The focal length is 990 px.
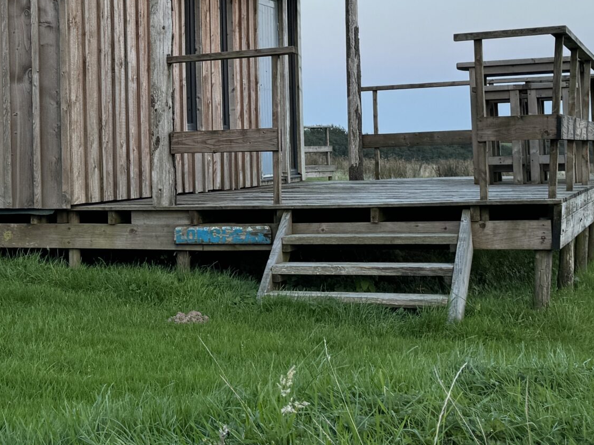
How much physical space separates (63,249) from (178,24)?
111 inches

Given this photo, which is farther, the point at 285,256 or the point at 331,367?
the point at 285,256

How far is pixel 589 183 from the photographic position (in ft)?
35.2

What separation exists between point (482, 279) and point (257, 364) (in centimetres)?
405

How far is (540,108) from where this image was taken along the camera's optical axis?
10.8m

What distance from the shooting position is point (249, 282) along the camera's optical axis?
802 cm

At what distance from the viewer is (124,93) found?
364 inches

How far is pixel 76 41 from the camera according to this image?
27.3 ft

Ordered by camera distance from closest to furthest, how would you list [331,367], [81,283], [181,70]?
1. [331,367]
2. [81,283]
3. [181,70]

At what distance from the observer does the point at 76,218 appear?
337 inches

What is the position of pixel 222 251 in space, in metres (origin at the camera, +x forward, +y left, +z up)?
(9.16, 0.70, -0.26)

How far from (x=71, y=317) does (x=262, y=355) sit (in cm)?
170

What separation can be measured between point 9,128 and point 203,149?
1.80m

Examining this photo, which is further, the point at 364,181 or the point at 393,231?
the point at 364,181

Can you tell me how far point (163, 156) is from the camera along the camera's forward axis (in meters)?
8.15

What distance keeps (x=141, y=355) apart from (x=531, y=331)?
2639 mm

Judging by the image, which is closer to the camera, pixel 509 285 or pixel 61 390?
pixel 61 390

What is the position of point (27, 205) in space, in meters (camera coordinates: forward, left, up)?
(8.47, 2.35, 0.14)

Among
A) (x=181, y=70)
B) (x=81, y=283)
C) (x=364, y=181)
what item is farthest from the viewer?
(x=364, y=181)

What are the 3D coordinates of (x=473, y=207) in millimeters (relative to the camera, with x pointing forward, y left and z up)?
(7871, -1349, 133)

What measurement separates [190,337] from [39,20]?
3.67 metres

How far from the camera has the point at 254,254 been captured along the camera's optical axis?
9.93 m

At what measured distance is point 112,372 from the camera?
4826 millimetres
